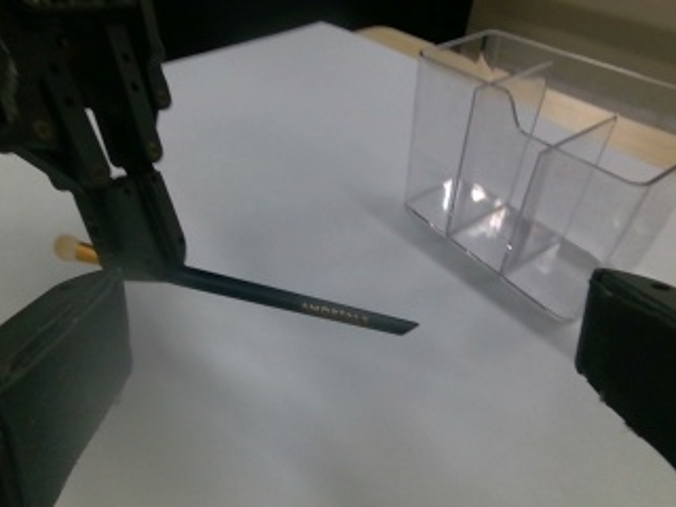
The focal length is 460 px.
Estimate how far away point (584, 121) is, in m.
0.236
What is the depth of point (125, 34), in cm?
16.1
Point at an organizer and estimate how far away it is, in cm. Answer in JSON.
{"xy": [560, 144], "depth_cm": 20.6}
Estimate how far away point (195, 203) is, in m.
0.320
